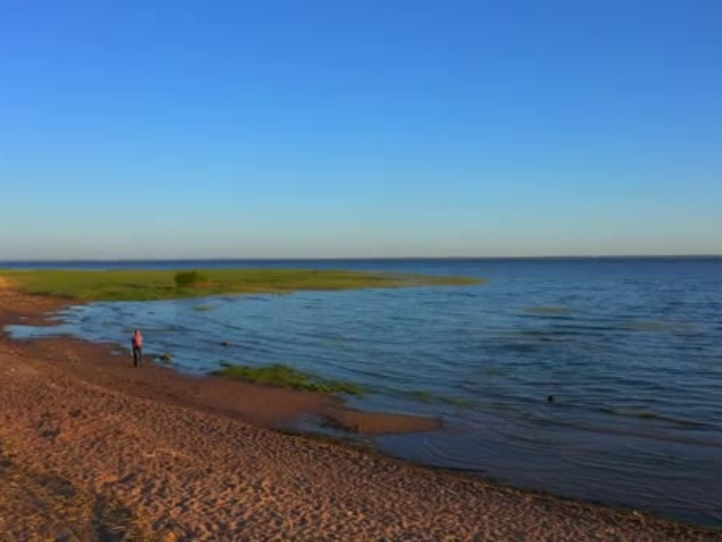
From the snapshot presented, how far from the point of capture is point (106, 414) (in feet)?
59.2

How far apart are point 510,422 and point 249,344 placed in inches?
742

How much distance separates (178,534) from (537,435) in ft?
32.9

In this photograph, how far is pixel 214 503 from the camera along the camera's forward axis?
1142 centimetres

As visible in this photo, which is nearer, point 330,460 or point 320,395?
point 330,460

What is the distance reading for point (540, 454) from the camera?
15.8 m

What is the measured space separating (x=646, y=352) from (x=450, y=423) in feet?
52.0

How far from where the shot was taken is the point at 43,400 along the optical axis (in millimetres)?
19490

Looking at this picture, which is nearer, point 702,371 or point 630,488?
point 630,488

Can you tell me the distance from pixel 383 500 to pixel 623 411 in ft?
34.0

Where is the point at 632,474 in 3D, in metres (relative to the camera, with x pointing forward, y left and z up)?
(14.21, -5.38, -4.03)

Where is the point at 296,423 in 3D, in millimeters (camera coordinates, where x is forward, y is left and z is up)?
(18955, 1661, -3975)

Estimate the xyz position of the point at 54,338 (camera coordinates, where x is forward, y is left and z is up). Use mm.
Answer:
(37502, 15568, -3429)

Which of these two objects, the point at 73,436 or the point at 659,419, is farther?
the point at 659,419

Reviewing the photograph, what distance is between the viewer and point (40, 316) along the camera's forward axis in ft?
165

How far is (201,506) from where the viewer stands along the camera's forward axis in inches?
443

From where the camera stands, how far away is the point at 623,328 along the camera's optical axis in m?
40.3

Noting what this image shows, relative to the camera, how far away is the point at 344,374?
26502mm

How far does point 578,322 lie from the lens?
1738 inches

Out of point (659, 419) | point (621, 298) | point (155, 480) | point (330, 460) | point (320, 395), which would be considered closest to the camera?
point (155, 480)

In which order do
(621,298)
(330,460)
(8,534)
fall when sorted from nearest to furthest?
(8,534)
(330,460)
(621,298)

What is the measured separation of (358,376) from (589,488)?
1344cm

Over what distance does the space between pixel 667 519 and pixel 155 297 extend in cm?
6220
